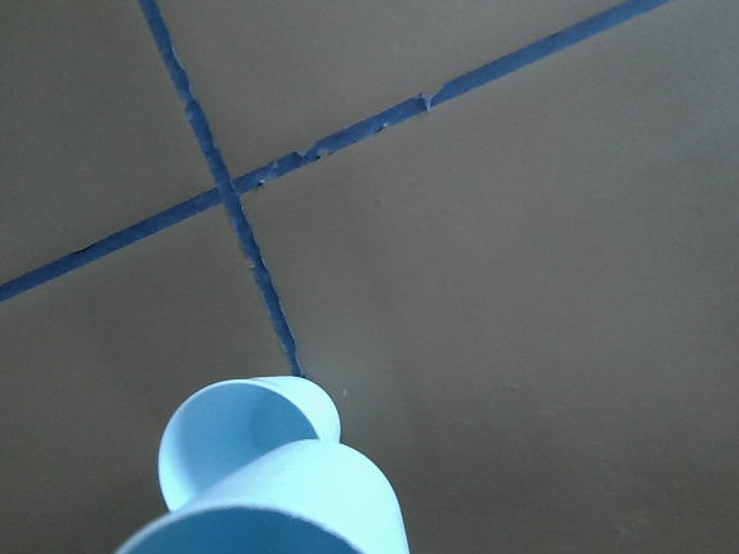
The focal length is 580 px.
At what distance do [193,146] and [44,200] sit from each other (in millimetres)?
100

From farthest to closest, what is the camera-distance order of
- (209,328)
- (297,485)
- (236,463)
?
(209,328)
(236,463)
(297,485)

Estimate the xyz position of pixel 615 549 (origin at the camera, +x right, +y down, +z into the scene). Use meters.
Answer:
(0.132, 0.146, 0.312)

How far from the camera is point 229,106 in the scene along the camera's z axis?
34.2cm

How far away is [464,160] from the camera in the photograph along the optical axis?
1.070 feet

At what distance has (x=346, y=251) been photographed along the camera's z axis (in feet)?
1.091

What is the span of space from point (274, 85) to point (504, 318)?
0.187m

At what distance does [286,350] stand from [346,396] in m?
0.043

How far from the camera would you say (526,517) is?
31.8cm

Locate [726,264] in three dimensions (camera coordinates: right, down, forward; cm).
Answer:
(18.8, -0.6, 31.0)

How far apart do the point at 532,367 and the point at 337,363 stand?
10.8cm

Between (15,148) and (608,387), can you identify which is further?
(15,148)

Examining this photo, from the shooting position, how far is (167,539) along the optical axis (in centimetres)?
15.5

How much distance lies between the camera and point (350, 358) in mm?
331

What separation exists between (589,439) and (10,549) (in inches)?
13.75

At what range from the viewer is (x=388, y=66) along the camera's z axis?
1.089 ft

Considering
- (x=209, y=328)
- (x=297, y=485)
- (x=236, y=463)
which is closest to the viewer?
(x=297, y=485)

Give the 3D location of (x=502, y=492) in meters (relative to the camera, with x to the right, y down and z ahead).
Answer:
(0.073, 0.118, 0.320)

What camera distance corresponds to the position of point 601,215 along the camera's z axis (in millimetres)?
317

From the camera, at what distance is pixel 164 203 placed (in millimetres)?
345

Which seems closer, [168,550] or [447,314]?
[168,550]

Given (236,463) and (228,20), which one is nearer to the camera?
(236,463)

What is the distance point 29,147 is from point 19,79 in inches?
1.69
